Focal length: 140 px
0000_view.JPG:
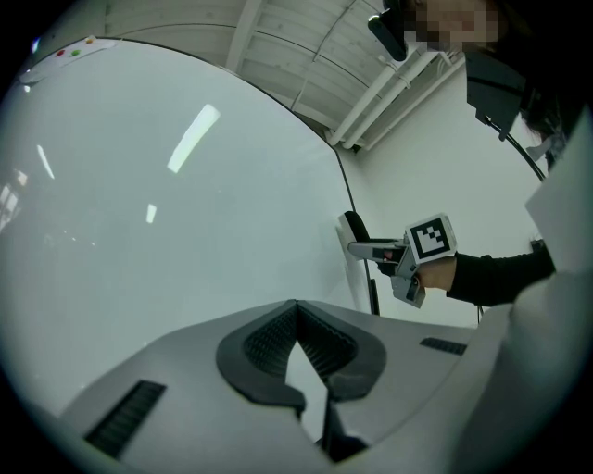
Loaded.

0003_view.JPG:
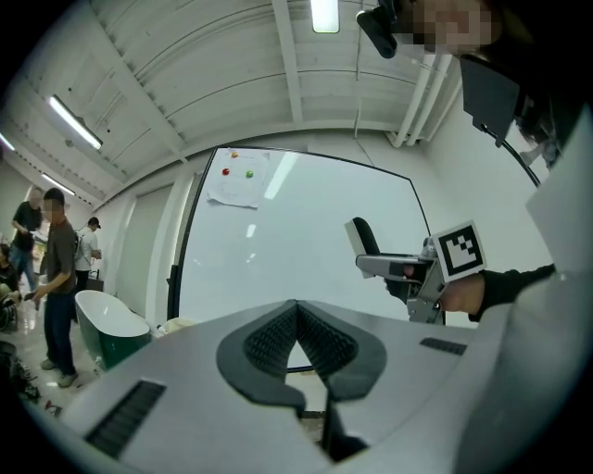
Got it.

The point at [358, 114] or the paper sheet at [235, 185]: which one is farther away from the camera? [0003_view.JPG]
the point at [358, 114]

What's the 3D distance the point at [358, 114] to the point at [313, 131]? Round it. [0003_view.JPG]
0.59 metres

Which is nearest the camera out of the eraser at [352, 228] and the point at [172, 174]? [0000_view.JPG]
the point at [172, 174]

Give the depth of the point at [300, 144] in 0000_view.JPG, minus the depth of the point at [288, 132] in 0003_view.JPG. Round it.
-1.21 metres

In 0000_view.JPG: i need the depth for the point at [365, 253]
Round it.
0.25 metres

